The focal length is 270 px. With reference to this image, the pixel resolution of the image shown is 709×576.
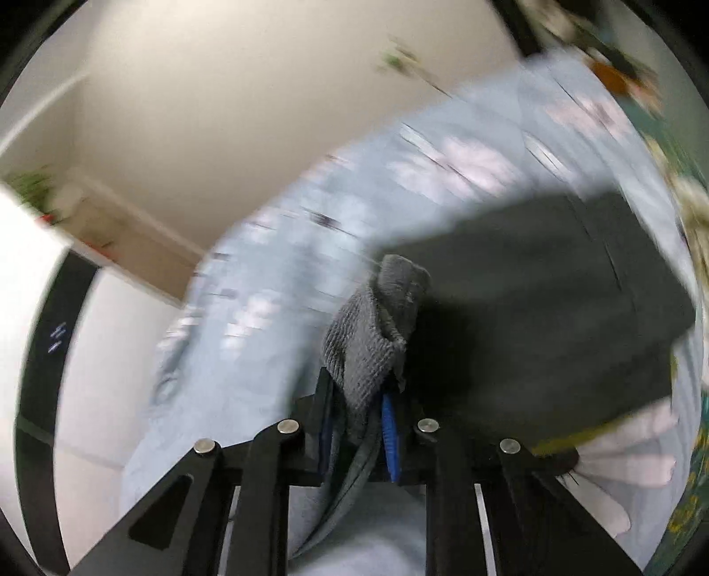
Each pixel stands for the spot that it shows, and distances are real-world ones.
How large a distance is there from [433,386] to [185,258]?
3.524 meters

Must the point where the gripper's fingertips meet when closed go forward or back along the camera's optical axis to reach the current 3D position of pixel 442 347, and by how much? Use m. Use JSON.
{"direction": "forward", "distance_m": 0.025}

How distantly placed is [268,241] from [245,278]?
0.395ft

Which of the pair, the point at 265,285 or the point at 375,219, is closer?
the point at 375,219

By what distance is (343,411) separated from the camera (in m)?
0.102

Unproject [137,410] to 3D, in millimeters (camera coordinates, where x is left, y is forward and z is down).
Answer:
(1158, 1032, 578)

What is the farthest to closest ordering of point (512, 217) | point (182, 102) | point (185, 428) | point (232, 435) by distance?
point (182, 102)
point (185, 428)
point (232, 435)
point (512, 217)

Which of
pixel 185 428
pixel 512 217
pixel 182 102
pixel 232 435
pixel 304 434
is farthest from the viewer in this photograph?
pixel 182 102

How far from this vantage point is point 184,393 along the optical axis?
68.1 cm

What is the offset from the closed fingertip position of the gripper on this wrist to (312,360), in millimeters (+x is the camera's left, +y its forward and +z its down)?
(50, 189, 32)

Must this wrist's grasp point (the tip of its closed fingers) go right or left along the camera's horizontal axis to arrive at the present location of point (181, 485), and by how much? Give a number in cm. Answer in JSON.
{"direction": "left", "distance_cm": 4.7}

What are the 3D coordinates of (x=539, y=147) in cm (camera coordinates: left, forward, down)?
(-25.0, 25.3, -20.9)

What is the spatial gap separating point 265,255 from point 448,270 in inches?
22.46

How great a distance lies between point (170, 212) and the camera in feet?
7.375

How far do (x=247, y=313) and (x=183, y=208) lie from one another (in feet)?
7.754

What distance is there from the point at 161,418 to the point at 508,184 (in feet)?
3.281

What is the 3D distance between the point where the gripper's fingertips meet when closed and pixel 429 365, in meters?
0.051

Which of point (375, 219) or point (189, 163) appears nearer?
point (375, 219)

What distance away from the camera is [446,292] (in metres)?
0.169

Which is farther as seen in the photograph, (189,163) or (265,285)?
(189,163)

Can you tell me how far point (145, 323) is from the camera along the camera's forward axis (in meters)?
1.195

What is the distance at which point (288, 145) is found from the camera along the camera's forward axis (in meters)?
1.588

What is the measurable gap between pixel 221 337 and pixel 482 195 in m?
0.661

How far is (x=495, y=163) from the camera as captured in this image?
300mm

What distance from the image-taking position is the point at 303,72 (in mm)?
1099

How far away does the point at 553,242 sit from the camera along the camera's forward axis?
4.93 inches

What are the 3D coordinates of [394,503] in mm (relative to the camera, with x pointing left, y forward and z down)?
(-37, 189, 174)
